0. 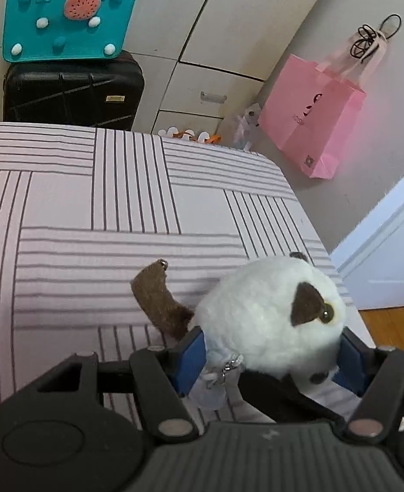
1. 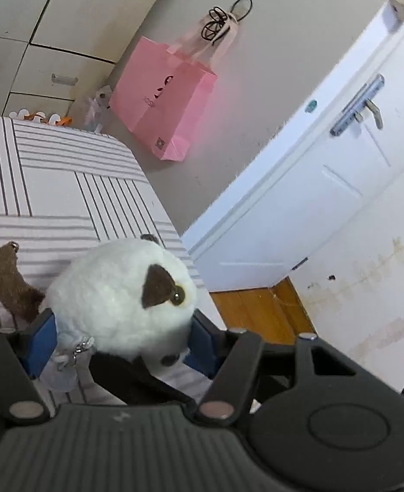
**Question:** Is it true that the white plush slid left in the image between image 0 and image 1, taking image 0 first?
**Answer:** yes

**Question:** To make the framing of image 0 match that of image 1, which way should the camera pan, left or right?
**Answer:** right

